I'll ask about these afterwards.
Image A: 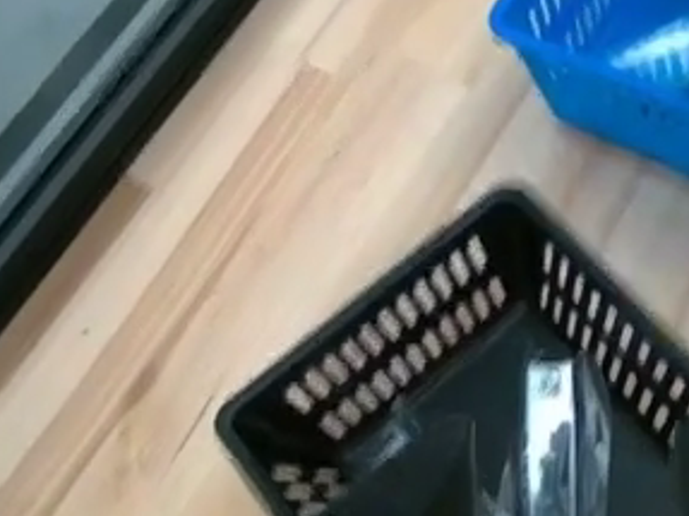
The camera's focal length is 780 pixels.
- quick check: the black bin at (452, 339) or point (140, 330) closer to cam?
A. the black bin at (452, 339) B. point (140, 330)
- A
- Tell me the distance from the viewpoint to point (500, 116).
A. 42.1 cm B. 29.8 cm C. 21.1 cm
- B
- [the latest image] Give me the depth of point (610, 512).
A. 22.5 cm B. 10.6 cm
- A
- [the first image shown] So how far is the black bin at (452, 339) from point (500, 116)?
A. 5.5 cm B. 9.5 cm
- B
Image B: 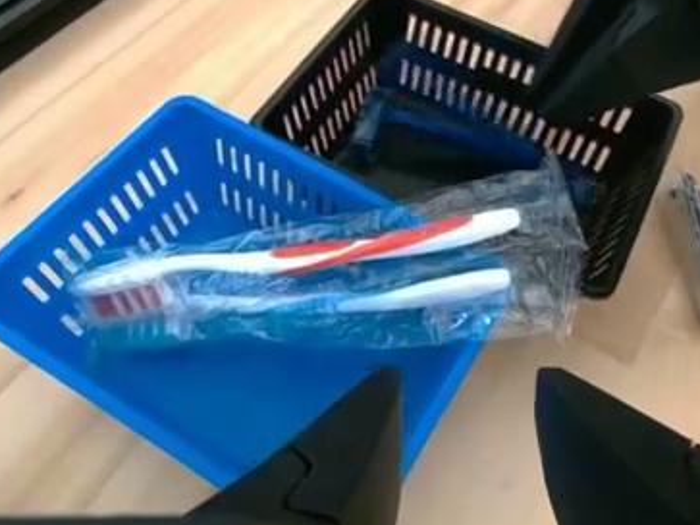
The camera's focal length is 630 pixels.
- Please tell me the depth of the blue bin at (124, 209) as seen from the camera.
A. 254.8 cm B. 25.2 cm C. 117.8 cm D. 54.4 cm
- B
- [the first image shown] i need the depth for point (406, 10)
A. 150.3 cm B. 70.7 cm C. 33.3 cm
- C
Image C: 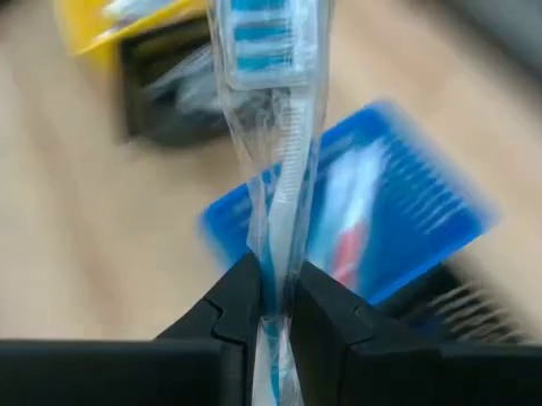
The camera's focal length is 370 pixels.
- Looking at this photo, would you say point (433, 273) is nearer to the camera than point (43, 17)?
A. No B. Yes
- B
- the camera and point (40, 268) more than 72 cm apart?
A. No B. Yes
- A
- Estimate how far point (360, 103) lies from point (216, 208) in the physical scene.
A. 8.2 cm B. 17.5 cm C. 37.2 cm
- B
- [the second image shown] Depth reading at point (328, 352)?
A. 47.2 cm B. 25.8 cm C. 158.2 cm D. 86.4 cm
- B
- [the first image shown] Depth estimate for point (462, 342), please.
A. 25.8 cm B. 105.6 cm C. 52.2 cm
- A
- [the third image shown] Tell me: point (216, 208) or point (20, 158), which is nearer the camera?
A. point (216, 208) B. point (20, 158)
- A
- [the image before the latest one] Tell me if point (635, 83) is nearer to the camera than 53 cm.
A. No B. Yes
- B
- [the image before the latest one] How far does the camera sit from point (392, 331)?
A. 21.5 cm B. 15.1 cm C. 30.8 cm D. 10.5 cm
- A
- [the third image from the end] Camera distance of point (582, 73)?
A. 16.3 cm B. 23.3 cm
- B
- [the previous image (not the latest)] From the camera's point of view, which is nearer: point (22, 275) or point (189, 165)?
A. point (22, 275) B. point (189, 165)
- A
